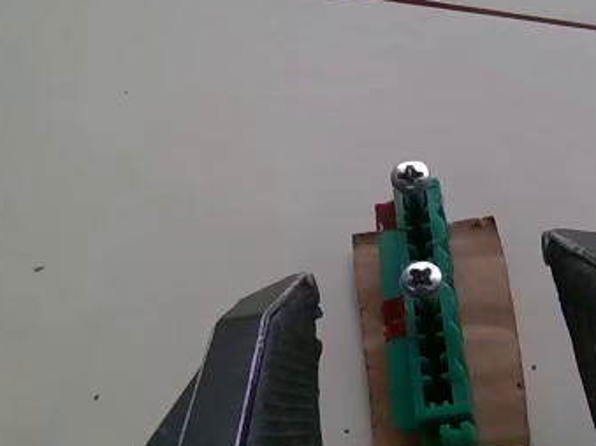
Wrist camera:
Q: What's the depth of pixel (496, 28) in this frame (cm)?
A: 16.5
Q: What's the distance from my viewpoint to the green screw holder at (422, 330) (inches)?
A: 4.4
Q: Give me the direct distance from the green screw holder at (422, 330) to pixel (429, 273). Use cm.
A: 1.0
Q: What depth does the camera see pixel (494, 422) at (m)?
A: 0.111
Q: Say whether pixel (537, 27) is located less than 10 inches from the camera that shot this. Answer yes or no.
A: yes
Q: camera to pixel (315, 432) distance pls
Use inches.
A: 3.4
